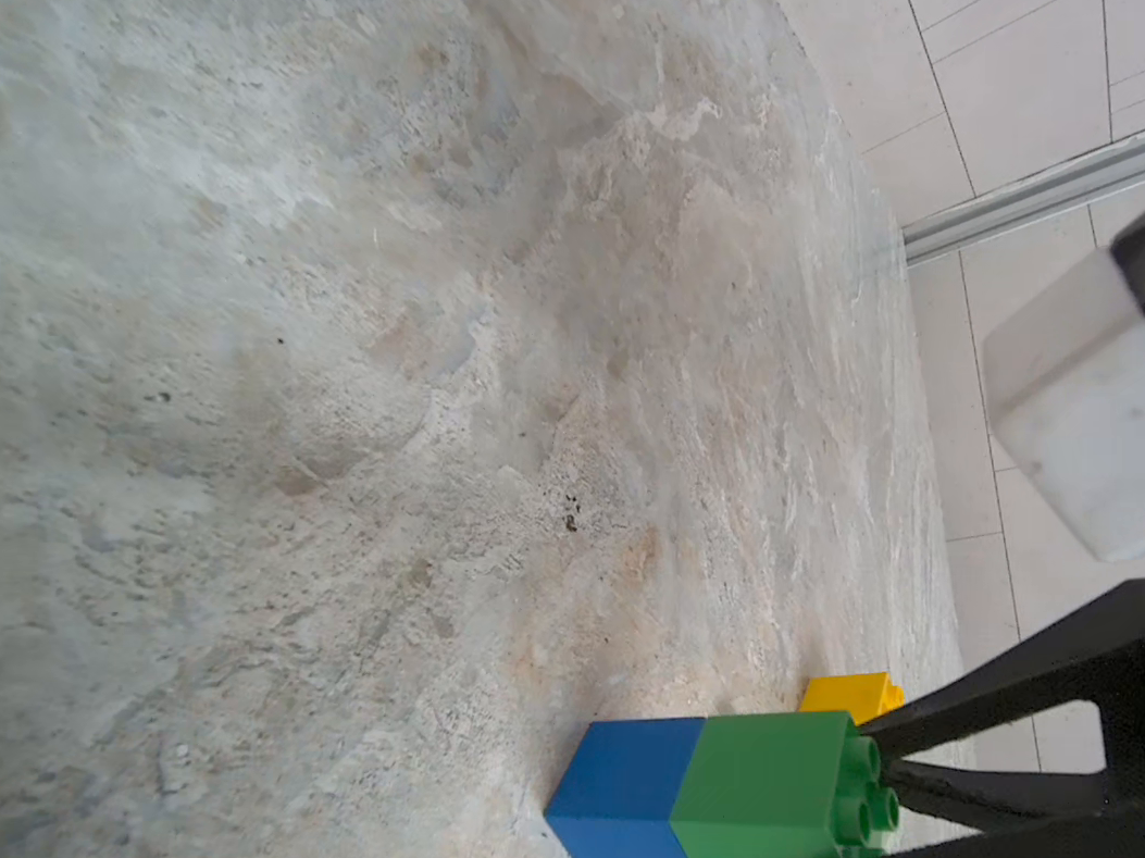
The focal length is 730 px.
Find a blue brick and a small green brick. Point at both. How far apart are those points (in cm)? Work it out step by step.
Blue brick: at (610, 809), depth ≈ 17.6 cm
Small green brick: at (784, 809), depth ≈ 15.8 cm
Offset across the image ≈ 3.9 cm
Depth offset = 17.6 - 15.8 = 1.8 cm
Total distance = sqrt(offset across the image^2 + depth offset^2) = sqrt(3.9^2 + 1.8^2) = 4.3 cm
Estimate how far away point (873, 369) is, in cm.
55.1
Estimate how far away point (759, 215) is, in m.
0.39
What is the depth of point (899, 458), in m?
0.57
